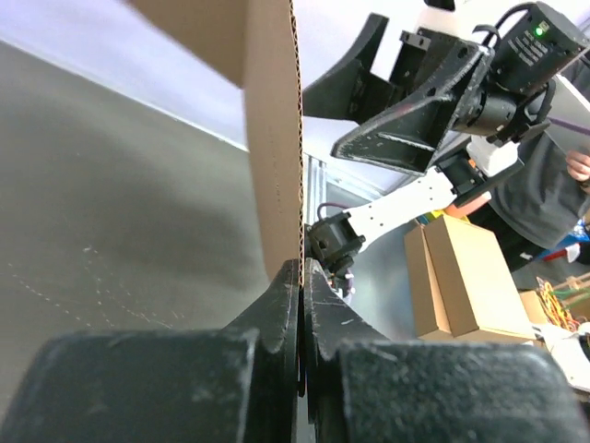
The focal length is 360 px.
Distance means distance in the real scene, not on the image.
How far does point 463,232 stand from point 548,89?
0.50 m

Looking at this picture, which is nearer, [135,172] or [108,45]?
[135,172]

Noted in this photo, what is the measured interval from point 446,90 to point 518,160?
1.302ft

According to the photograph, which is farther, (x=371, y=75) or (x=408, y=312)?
(x=408, y=312)

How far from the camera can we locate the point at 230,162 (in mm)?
735

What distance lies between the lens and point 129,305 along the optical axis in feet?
1.62

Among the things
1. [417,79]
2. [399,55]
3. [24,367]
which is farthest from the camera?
[24,367]

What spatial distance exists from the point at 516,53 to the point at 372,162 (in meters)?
0.16

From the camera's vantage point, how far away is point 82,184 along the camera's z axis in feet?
1.80

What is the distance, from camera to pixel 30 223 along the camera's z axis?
1.583 ft

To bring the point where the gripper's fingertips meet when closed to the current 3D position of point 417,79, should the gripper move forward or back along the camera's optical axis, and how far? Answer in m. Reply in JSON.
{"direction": "forward", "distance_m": 0.154}

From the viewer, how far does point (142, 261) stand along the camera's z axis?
53.5cm

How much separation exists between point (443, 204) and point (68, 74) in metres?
0.70

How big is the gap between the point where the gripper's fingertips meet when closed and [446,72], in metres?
0.20

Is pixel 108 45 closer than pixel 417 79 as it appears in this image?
No

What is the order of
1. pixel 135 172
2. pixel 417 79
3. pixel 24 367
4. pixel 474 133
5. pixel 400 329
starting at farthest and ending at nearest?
1. pixel 400 329
2. pixel 135 172
3. pixel 24 367
4. pixel 474 133
5. pixel 417 79

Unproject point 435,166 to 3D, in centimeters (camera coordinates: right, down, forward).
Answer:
(23.5, -9.6, 62.1)

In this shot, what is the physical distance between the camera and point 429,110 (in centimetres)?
26.9

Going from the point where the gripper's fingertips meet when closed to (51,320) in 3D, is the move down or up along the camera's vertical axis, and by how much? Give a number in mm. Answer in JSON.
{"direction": "down", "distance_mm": 102}

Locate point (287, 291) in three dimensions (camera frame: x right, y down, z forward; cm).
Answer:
(-0.4, 2.0, 10.6)

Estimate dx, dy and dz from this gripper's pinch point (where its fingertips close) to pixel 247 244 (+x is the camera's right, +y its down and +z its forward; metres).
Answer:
(-0.095, 0.020, 0.501)

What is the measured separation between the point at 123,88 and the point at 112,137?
0.13 metres

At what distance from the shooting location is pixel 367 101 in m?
0.35

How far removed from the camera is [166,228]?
584 millimetres

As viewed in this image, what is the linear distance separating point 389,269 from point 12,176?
0.71 m

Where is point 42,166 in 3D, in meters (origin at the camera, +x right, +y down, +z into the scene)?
(-0.382, -0.083, 0.530)

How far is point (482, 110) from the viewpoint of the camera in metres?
0.33
